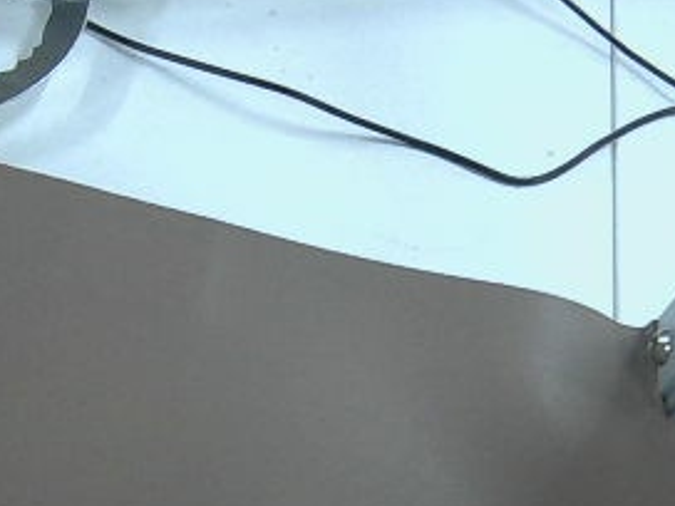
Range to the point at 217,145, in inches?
19.0
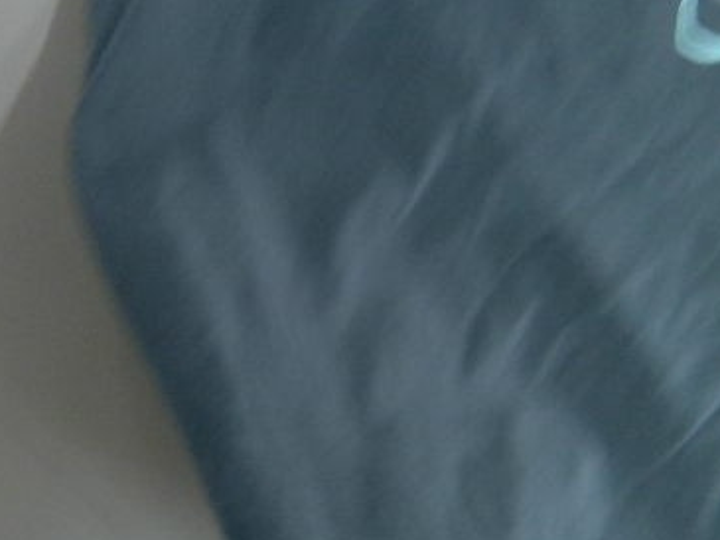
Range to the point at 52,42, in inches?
11.6
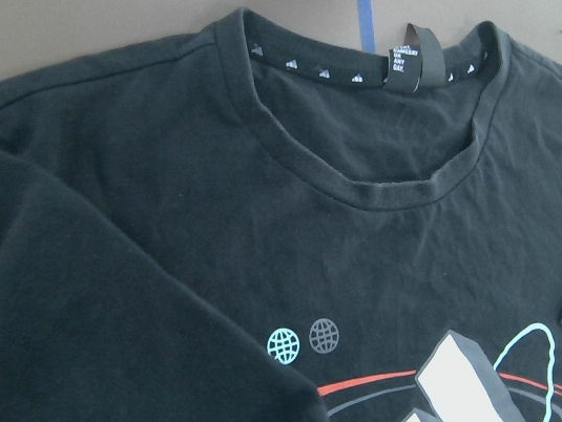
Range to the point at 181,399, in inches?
8.0
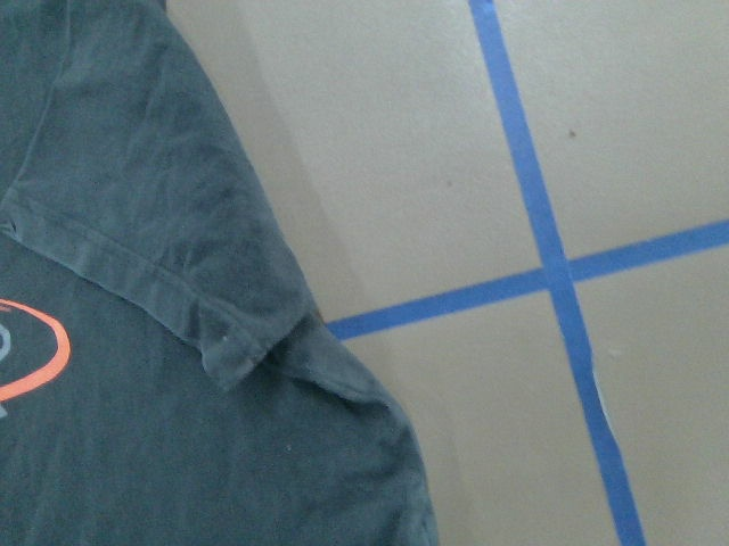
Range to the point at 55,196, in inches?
11.1
